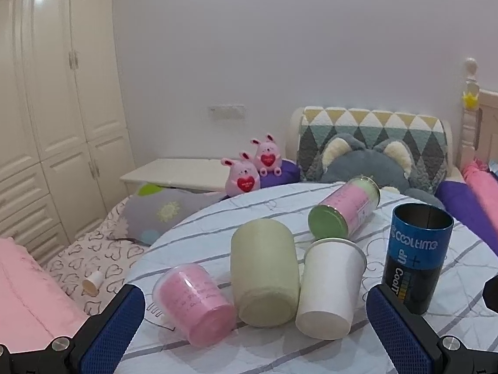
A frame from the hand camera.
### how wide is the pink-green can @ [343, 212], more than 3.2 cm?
yes

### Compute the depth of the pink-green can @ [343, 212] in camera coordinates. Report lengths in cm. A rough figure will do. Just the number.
35

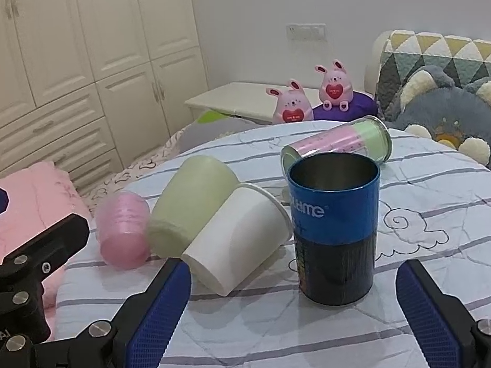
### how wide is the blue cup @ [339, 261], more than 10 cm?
no

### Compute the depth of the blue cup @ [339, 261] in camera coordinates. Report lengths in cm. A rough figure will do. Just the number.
22

